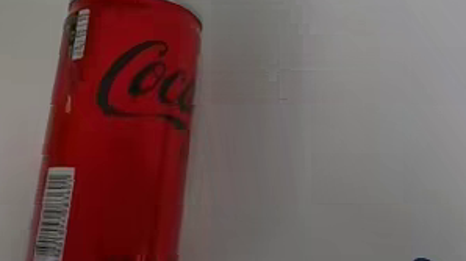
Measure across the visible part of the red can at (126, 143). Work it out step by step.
Physical size ≈ 4.9 cm
Edges: (46, 133), (188, 151)
Apparent size = √((188 - 46)² + (151 - 133)²) = 143 px
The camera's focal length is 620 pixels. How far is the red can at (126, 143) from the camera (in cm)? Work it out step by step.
Distance = focal length · physical size / apparent size = 620 · 4.9 / 143 = 21.2 cm
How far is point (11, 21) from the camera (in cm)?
27.6
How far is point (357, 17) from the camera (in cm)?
25.9
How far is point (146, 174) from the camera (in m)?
0.202
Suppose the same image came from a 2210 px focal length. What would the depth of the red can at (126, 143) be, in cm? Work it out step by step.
Distance = focal length · physical size / apparent size = 2210 · 4.9 / 143 = 75.7 cm
